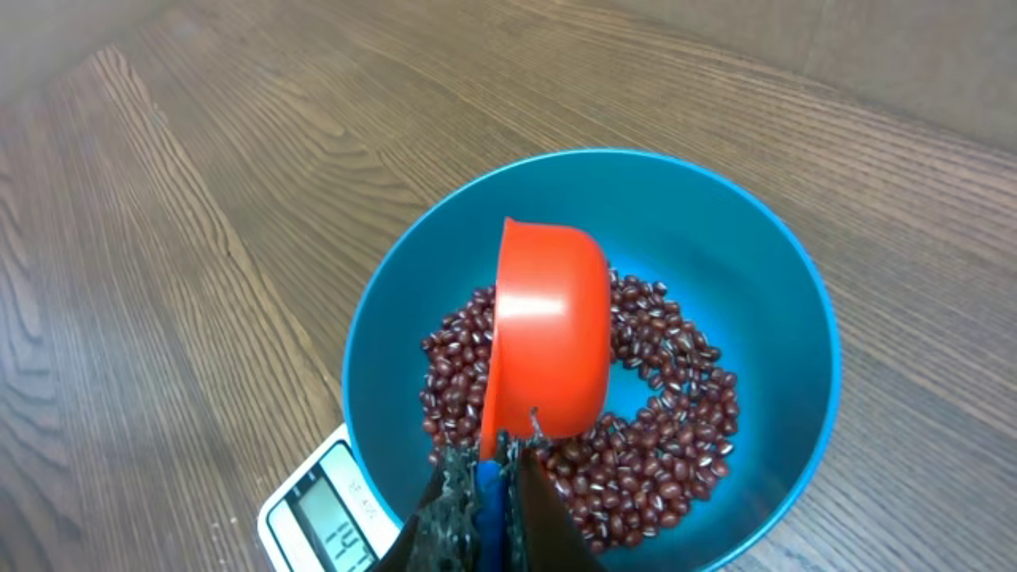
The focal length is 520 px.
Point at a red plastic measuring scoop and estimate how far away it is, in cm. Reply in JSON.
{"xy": [552, 296], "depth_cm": 12.7}
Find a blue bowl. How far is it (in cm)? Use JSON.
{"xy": [684, 229], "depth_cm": 22.1}
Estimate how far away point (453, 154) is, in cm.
39.8
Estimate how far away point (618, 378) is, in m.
0.227
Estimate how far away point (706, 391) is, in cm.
20.9
